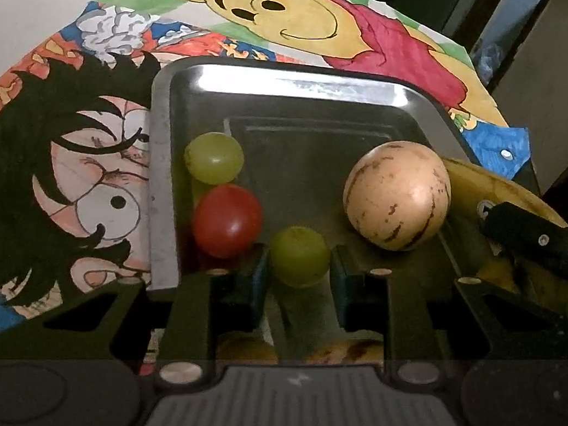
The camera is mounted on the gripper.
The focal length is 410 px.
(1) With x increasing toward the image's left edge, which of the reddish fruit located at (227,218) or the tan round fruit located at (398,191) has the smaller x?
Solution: the tan round fruit
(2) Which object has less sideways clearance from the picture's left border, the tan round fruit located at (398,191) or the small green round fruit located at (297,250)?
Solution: the small green round fruit
